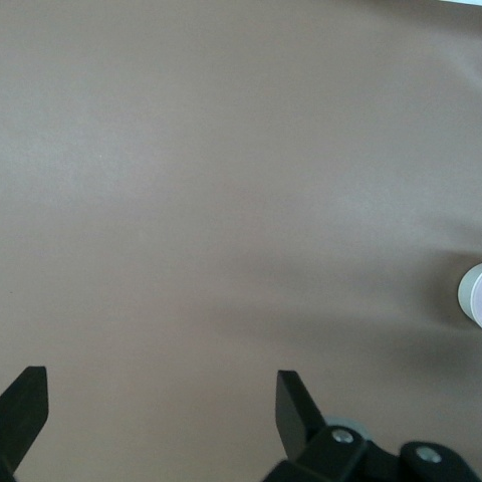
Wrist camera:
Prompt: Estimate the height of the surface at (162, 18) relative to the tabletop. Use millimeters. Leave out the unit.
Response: 0

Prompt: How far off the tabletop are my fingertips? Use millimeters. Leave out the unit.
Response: 439

